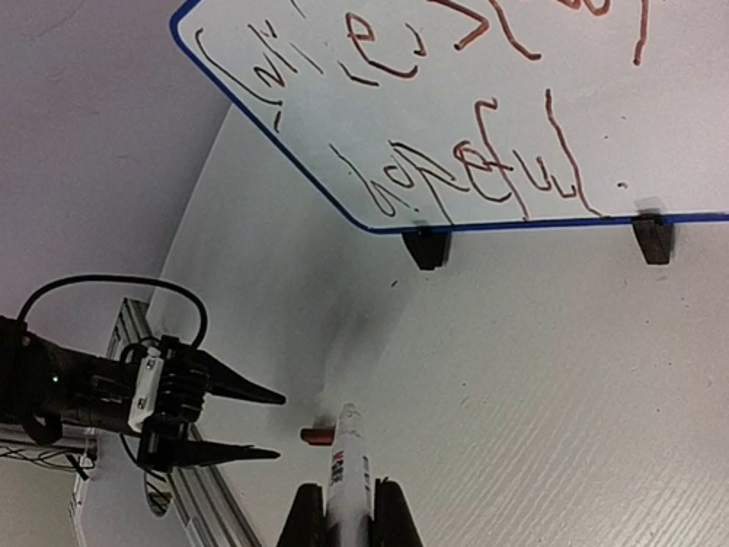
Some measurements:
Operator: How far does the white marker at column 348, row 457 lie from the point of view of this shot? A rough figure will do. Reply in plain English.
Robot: From where the picture was taken, the white marker at column 348, row 457 is about 11 cm away.
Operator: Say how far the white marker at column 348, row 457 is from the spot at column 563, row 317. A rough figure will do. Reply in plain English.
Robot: A string stretched from the white marker at column 348, row 457 to the spot at column 563, row 317 would measure 20 cm.
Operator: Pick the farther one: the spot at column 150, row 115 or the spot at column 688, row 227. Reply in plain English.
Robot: In this photo, of the spot at column 150, row 115 and the spot at column 688, row 227, the more distant one is the spot at column 150, row 115.
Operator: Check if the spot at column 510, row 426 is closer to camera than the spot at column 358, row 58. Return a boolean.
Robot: False
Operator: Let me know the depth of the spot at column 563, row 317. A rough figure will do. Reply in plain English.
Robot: Seen from the camera, the spot at column 563, row 317 lies at a depth of 28 cm.
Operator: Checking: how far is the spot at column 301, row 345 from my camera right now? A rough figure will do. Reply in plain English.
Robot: The spot at column 301, row 345 sits 44 cm from the camera.
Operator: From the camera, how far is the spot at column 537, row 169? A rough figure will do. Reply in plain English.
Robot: The spot at column 537, row 169 is at a depth of 24 cm.
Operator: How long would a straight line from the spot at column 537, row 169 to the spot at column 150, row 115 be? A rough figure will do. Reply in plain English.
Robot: Straight-line distance, the spot at column 537, row 169 to the spot at column 150, row 115: 59 cm.
